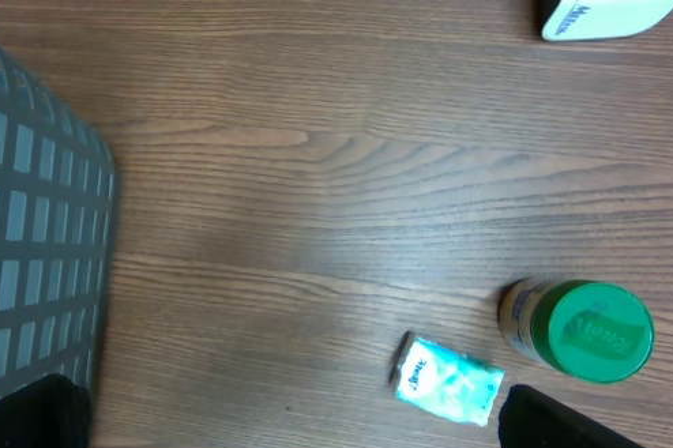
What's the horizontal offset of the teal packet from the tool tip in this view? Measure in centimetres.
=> 12.0cm to the right
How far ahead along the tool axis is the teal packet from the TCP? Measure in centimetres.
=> ~19.1cm
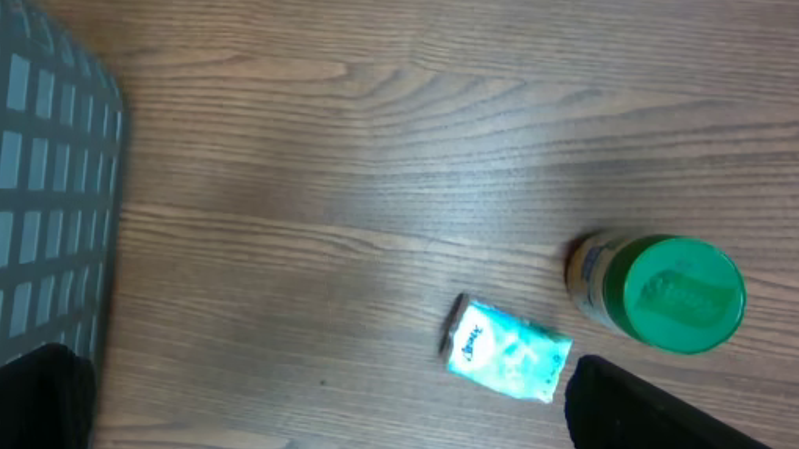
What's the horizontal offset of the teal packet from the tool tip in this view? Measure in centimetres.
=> 12.0cm to the right
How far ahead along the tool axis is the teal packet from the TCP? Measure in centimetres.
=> ~19.1cm
